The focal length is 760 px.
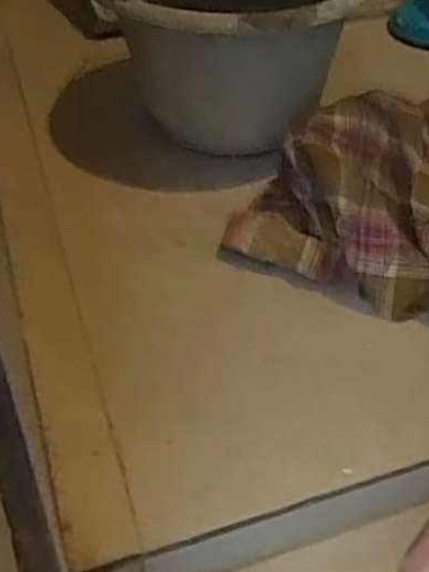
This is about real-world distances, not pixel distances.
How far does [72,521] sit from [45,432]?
2.50 inches

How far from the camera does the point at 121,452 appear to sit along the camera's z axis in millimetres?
487

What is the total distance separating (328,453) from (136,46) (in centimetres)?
36.0

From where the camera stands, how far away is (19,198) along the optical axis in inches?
26.24

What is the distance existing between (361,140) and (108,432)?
29.4 cm

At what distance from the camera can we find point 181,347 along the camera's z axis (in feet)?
1.805

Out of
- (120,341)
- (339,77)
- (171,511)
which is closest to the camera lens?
(171,511)

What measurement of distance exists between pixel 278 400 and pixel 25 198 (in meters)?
0.297

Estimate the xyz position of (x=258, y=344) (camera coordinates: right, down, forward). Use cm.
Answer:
(3.2, 4.2, 55.4)

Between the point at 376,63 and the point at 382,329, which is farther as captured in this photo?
the point at 376,63

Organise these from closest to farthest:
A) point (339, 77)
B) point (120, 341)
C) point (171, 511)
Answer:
point (171, 511)
point (120, 341)
point (339, 77)

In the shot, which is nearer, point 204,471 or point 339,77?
point 204,471

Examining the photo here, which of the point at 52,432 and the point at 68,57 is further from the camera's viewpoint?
the point at 68,57

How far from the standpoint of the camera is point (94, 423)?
50.4 centimetres

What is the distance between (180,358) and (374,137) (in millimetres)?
235

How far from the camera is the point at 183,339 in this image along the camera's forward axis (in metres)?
0.555

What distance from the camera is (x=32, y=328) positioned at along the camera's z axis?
1.874 ft

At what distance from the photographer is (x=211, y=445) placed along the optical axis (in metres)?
0.491

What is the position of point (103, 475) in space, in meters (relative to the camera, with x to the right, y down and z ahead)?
(-0.065, 0.113, 0.474)

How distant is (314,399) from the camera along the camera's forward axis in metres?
0.519

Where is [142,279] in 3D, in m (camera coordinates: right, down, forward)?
(-0.055, -0.005, 0.594)

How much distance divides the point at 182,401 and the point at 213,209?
20.6cm

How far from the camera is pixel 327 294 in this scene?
0.576 meters
